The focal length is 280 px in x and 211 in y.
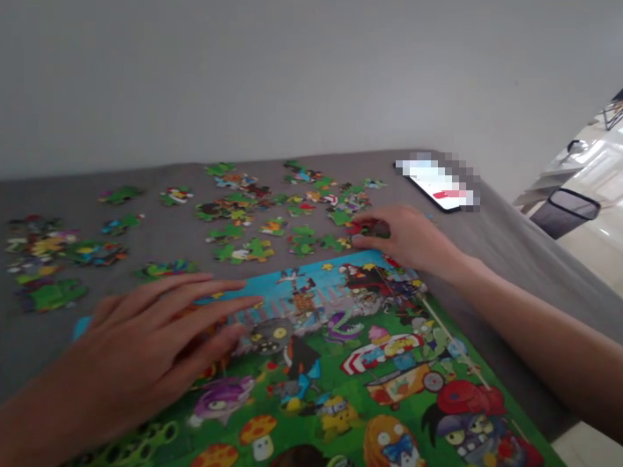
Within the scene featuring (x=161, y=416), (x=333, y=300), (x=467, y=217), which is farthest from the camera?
(x=467, y=217)

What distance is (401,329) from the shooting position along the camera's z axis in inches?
10.40

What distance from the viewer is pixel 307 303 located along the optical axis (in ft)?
0.95

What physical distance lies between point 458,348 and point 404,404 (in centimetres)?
7.7

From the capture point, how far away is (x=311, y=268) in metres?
0.32

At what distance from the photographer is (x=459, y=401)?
0.21m

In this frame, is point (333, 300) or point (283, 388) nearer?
point (283, 388)

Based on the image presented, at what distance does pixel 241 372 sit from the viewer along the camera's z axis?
0.25 metres

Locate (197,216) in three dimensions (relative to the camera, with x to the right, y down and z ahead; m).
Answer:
(-0.125, -0.027, 0.370)

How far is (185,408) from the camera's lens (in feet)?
0.77

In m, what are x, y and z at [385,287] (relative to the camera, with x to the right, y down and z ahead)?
(0.079, 0.079, 0.299)

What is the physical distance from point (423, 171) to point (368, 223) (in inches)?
8.13

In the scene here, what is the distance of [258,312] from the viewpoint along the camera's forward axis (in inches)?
11.18

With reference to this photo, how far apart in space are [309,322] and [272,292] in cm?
5.4

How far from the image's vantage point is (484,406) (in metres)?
0.21

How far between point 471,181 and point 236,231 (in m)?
0.38

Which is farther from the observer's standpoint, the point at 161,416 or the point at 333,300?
the point at 333,300

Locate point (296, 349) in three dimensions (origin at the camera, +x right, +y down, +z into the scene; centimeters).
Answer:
(-1.1, 13.2, 25.8)

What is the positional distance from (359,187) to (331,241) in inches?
5.26

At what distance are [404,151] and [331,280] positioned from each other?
14.49 inches

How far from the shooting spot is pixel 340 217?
374 millimetres

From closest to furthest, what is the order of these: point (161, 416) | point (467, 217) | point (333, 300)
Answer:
point (161, 416) → point (333, 300) → point (467, 217)

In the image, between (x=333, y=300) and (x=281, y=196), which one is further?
(x=281, y=196)
